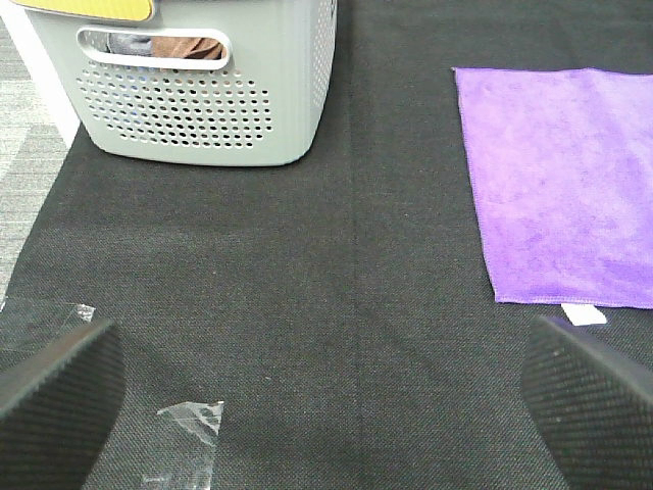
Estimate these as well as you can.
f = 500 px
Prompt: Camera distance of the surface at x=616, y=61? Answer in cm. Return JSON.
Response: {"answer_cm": 61.8}

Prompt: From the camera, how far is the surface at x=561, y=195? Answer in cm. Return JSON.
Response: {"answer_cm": 48.1}

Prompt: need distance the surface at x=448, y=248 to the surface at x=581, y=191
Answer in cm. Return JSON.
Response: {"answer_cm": 15.1}

